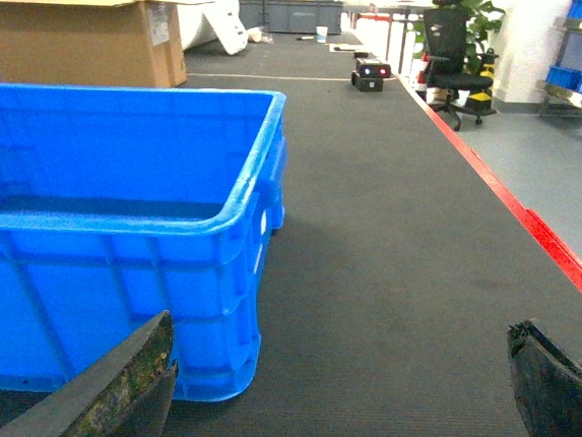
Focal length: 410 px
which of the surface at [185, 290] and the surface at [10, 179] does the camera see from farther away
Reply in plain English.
That's the surface at [10, 179].
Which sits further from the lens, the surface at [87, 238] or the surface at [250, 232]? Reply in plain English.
The surface at [250, 232].
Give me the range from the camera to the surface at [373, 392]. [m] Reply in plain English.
Close to 0.334m.
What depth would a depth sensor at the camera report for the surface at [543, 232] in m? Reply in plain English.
About 0.555m from the camera.
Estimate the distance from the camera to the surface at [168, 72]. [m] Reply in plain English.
Maybe 1.264m.
